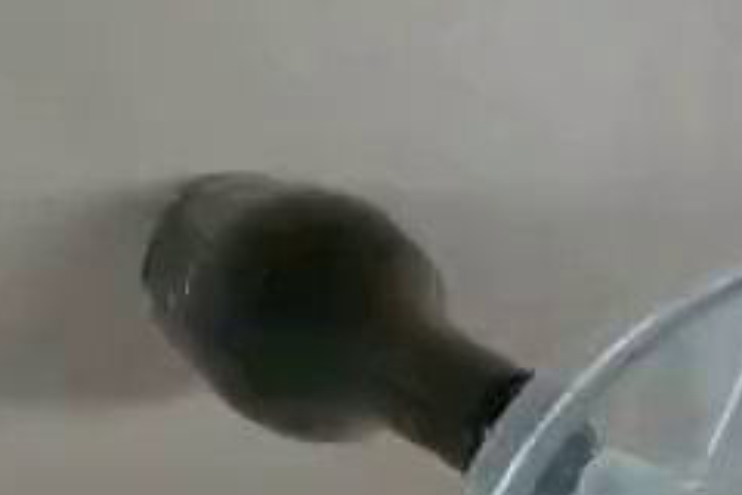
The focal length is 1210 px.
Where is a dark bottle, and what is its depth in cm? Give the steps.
Location: (301, 298)
Opposite edges: (258, 421), (395, 226)
Size in the image = sqrt((395 - 258)^2 + (421 - 226)^2) = 238 px
Physical size: about 7.5 cm
Depth = focal length * physical size / size in the image = 1210 * 7.5 / 238 = 38.1 cm
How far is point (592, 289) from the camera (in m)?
0.595
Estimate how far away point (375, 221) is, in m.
0.397
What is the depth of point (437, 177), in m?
0.556
